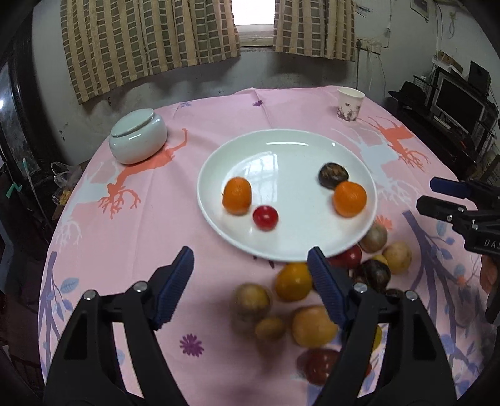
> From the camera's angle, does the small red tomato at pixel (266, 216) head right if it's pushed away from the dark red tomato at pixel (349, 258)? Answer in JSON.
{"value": "no"}
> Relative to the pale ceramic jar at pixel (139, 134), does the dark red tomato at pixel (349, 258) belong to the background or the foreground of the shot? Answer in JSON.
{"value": "the foreground"}
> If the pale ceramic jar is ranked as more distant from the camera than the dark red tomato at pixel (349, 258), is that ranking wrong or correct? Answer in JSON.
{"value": "correct"}
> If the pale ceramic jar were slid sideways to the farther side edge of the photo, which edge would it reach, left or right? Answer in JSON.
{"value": "right"}
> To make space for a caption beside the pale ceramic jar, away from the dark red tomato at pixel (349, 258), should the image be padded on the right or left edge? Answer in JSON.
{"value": "left"}
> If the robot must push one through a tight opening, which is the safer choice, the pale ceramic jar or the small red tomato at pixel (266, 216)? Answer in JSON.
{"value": "the small red tomato"}
